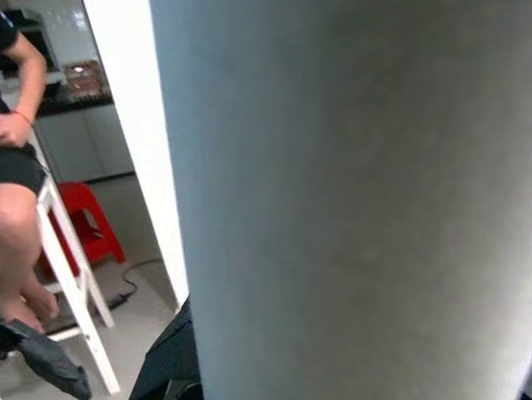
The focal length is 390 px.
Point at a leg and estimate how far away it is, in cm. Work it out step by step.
Position in the image: (5, 207)
Edges: (3, 185), (16, 317)
Apparent span = sqrt((16 - 3)^2 + (317 - 185)^2) = 133 px
Actual span: about 31.0 cm
Depth = focal length * actual span / apparent span = 390 * 31.0 / 133 = 90.9 cm
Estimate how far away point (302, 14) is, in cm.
4.5
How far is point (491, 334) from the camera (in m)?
0.055
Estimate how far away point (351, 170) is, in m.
0.047
